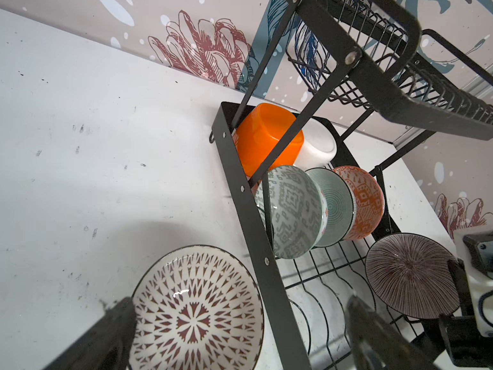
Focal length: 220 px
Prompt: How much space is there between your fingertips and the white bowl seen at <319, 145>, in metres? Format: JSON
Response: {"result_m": 0.367}

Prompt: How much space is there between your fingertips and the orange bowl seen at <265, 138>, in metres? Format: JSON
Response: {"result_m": 0.256}

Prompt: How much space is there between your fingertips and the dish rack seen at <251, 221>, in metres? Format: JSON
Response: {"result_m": 0.189}

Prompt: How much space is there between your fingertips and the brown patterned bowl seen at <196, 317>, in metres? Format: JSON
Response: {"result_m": 0.152}

